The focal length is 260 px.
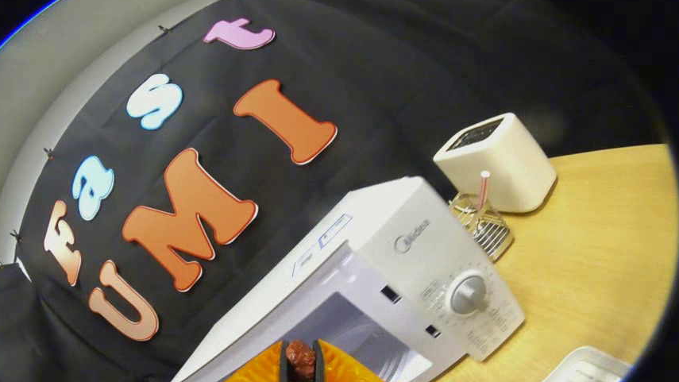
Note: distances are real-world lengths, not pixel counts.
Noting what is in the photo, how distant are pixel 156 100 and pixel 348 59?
0.595 metres

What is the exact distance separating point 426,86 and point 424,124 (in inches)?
6.23

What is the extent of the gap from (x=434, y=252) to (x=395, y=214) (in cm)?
4.4

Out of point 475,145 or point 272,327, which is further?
point 475,145

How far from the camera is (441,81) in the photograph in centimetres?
72.5

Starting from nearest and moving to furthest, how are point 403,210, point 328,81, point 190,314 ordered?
point 403,210
point 190,314
point 328,81

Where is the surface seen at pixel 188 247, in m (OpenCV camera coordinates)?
(-0.378, 0.152, 0.539)

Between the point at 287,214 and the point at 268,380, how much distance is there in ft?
1.750

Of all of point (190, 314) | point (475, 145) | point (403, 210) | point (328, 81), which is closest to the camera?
point (403, 210)

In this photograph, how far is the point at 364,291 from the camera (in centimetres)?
18.1

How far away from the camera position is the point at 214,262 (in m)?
0.551

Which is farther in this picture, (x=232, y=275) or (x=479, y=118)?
(x=479, y=118)

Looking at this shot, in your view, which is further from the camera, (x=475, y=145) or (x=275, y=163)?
(x=275, y=163)

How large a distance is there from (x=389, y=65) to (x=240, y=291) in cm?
85.7

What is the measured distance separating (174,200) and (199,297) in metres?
0.300

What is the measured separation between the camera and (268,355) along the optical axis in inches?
3.82

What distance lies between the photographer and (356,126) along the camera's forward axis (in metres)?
0.656

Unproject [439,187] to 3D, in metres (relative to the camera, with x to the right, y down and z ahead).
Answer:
(0.279, -0.018, 0.669)

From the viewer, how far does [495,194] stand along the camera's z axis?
1.327ft

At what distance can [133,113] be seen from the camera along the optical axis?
1.835 feet

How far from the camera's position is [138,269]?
50.0 cm

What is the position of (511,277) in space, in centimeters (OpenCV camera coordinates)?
(26.0, 12.6, 29.1)

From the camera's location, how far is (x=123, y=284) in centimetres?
48.0
